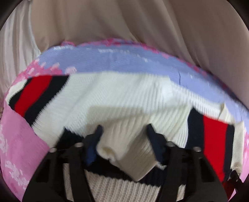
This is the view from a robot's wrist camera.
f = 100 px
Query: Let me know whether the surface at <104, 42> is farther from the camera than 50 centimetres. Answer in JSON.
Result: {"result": false}
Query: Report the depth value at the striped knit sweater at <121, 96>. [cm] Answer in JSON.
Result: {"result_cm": 15.8}
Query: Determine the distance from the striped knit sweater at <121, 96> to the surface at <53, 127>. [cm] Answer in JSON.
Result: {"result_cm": 12.6}
